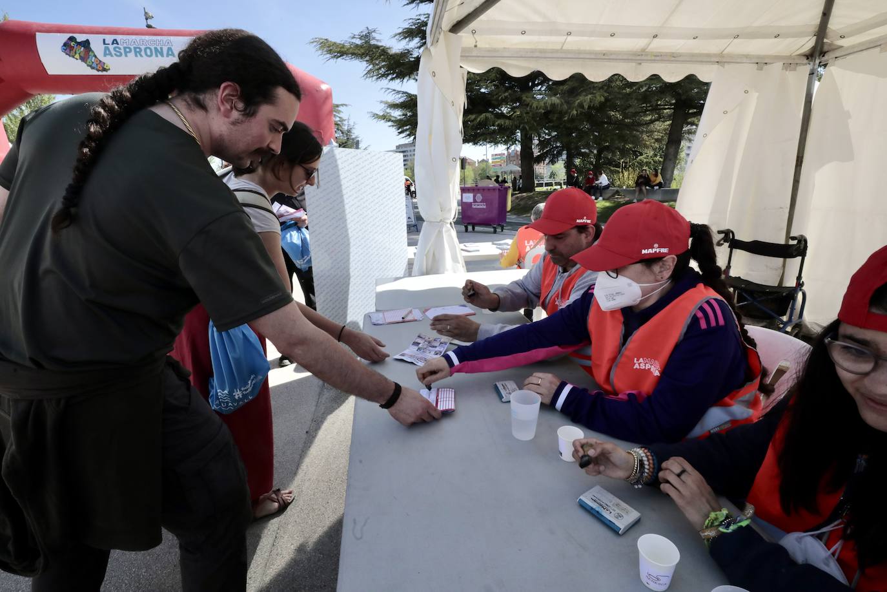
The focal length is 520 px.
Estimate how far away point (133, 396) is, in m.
0.874
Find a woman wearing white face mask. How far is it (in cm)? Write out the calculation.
Position in the image: (638, 335)
Edges: (418, 373), (742, 327)
Span in pixels = sqrt((742 - 418)^2 + (373 - 327)^2) = 327 px
Physical span: about 68.1 cm
Distance from the camera = focal length * physical span / span in pixels = 520 * 68.1 / 327 = 108.3 cm
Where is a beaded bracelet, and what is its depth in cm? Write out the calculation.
Position in the image: (725, 523)
Edges: (699, 534), (754, 509)
Span in pixels = sqrt((754 - 699)^2 + (534 - 509)^2) = 60 px
Physical span: about 8.8 cm
Distance from the camera = focal length * physical span / span in pixels = 520 * 8.8 / 60 = 76.3 cm
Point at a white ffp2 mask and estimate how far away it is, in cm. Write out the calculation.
Position in the image: (620, 291)
Edges: (594, 293), (667, 284)
Span in pixels = sqrt((667 - 594)^2 + (293 - 284)^2) = 74 px
Physical span: about 15.7 cm
Distance from the camera = focal length * physical span / span in pixels = 520 * 15.7 / 74 = 110.3 cm
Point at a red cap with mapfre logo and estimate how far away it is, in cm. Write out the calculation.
Position in the image: (637, 237)
Edges: (573, 260), (685, 219)
Span in pixels = sqrt((685 - 573)^2 + (260 - 219)^2) = 119 px
Physical span: about 24.8 cm
Distance from the camera = focal length * physical span / span in pixels = 520 * 24.8 / 119 = 108.4 cm
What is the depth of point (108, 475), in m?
0.878
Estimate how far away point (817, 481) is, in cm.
78.2
